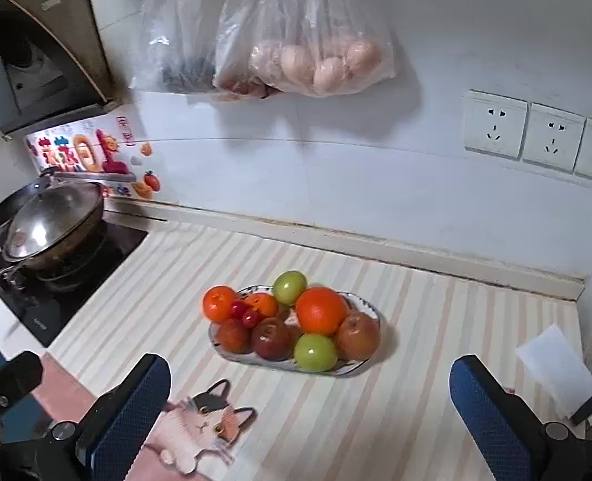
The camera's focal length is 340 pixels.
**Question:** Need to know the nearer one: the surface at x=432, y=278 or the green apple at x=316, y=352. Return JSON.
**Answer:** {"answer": "green apple at x=316, y=352"}

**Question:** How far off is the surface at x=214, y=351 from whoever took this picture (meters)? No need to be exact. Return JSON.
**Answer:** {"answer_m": 0.54}

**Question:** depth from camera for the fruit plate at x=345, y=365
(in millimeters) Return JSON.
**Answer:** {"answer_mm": 471}

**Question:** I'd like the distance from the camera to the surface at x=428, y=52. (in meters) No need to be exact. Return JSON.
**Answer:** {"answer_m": 0.38}

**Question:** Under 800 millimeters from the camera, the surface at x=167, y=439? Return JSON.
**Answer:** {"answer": true}

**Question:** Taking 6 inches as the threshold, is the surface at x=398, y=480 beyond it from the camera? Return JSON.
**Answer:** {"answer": true}

